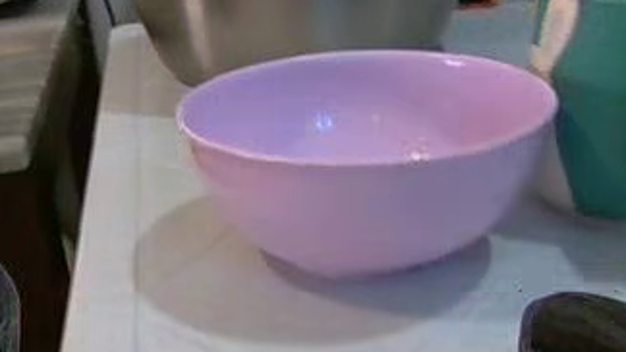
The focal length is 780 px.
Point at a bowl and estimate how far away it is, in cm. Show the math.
Location: (387, 188)
Endpoints: (199, 169), (537, 157)
Span in pixels = √((537 − 199)² + (169 − 157)²) = 338 px
Actual span ≈ 11.6 cm
Depth = focal length × actual span ÷ span in pixels = 780 × 11.6 ÷ 338 = 26.8 cm
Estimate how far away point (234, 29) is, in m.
0.485
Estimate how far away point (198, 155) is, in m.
0.282
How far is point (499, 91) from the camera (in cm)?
31.7
